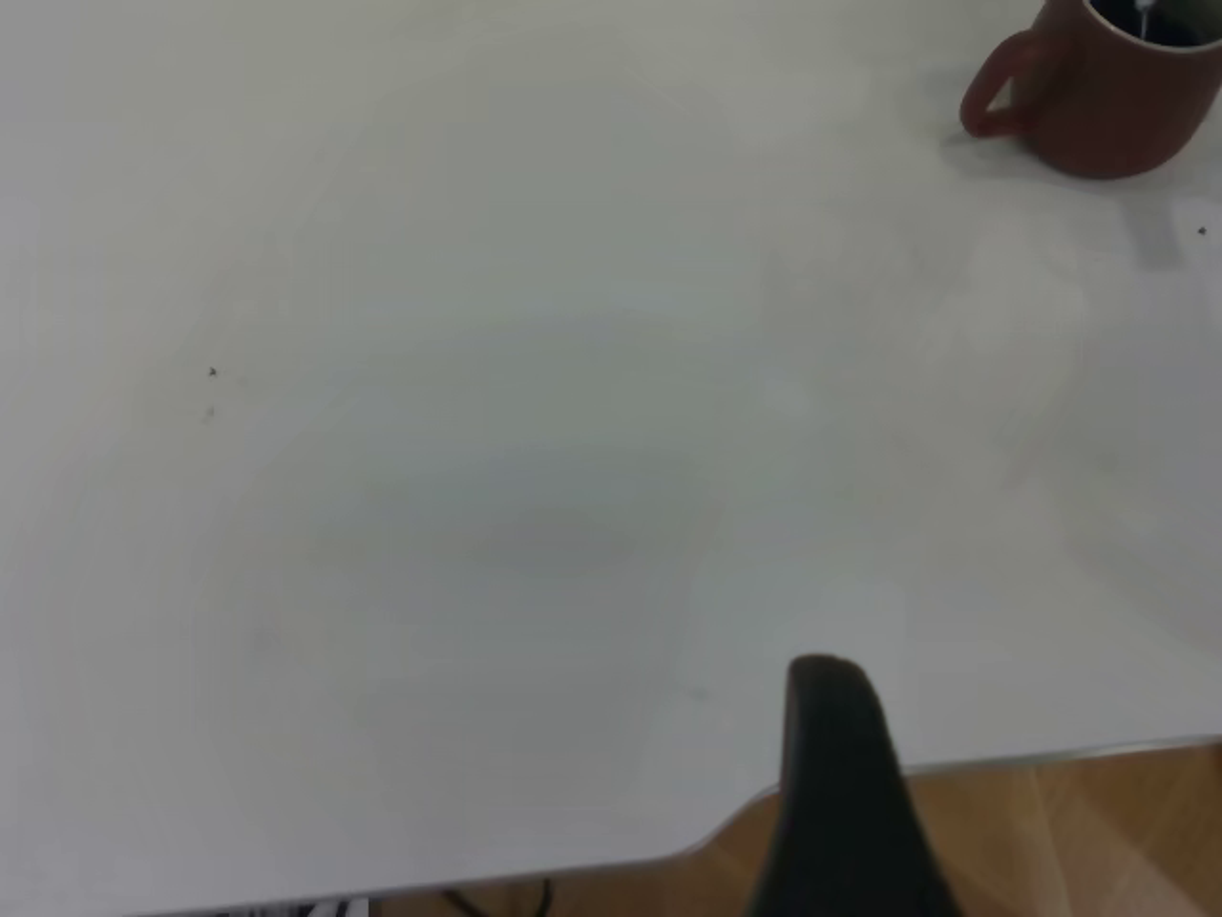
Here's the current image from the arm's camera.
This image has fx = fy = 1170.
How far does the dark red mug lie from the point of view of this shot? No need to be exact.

approx. 538 millimeters

